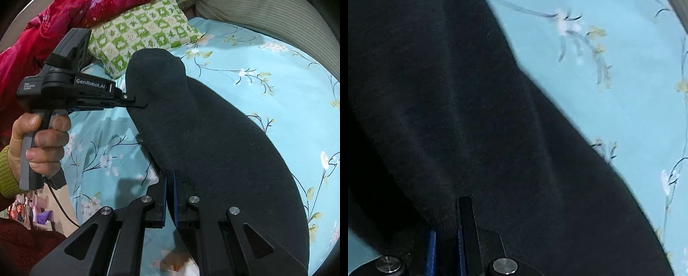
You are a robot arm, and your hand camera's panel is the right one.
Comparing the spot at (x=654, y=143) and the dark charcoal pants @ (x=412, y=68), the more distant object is the spot at (x=654, y=143).
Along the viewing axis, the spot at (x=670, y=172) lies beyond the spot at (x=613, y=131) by 9.1 cm.
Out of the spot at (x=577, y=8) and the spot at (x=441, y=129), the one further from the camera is the spot at (x=577, y=8).
